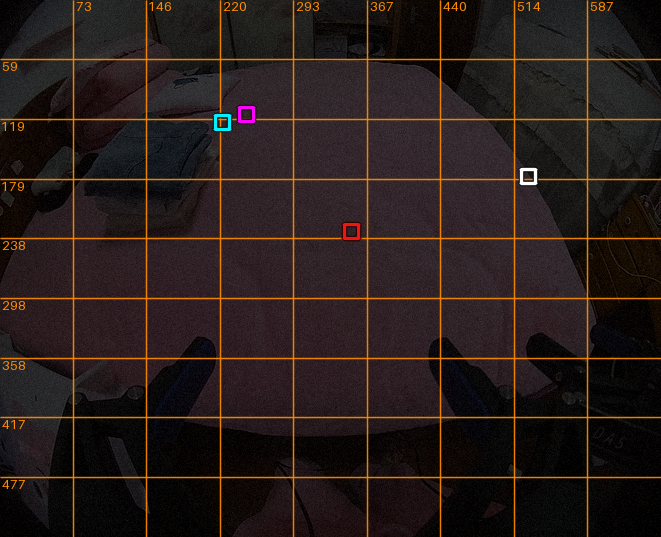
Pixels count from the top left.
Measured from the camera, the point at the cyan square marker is 84.7 cm away.
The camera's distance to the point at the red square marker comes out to 56.7 cm.
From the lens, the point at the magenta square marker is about 87.4 cm away.
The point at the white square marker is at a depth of 69.7 cm.
